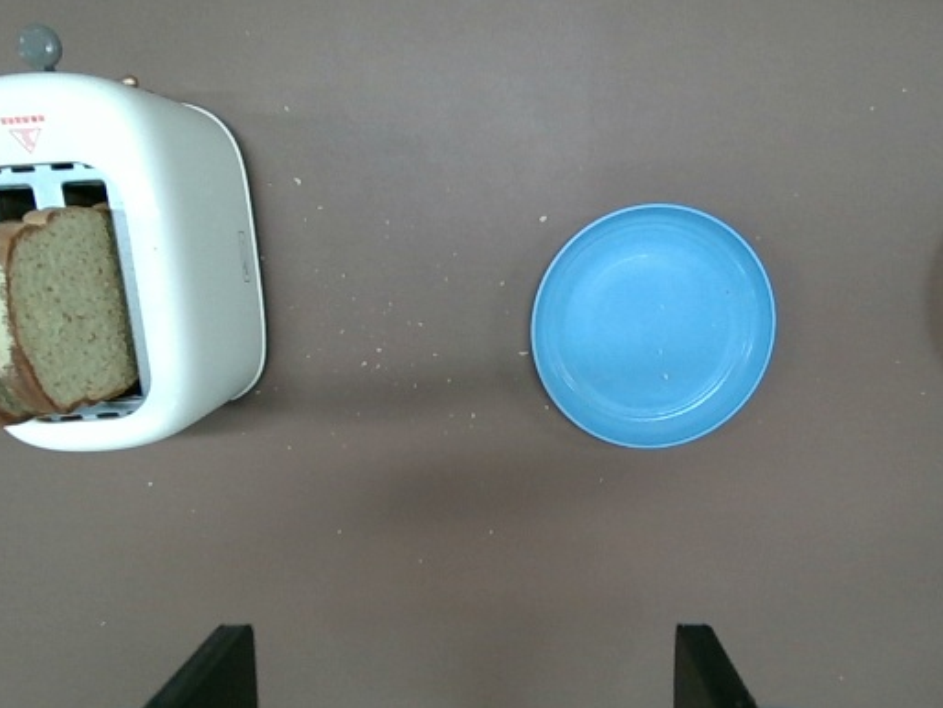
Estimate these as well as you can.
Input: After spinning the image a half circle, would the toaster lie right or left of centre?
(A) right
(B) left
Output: (A)
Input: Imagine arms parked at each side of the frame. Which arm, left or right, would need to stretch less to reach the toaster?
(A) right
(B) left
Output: (B)
